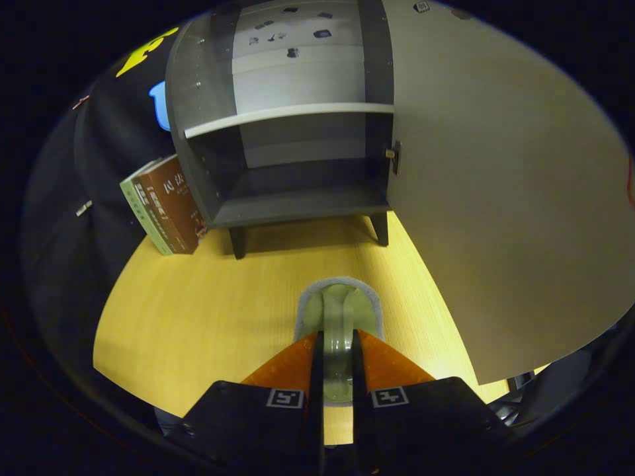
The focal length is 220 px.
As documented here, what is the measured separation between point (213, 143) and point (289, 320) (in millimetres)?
402

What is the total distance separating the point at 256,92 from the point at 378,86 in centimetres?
30.8

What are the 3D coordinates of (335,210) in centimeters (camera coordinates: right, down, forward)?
(3.0, -5.2, 35.6)

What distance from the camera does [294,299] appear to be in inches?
13.28

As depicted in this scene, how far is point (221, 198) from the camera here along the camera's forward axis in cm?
41.0

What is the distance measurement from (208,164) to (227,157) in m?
0.10

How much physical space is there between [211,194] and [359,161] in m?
0.37

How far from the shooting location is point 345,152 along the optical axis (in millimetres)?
566

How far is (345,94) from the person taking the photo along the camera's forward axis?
0.45m

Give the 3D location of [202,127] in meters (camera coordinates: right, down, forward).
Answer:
(-0.185, -0.199, 0.262)

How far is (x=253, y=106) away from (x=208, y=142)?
224mm

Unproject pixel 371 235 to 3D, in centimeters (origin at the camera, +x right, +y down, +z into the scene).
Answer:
(10.9, -0.6, 43.1)

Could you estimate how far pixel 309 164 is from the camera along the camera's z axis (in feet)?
1.77

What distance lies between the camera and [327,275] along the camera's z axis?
1.209ft

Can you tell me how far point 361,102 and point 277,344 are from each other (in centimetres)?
64.2

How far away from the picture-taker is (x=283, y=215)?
14.13 inches

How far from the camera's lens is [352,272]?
0.36m

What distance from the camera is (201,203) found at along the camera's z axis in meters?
0.34
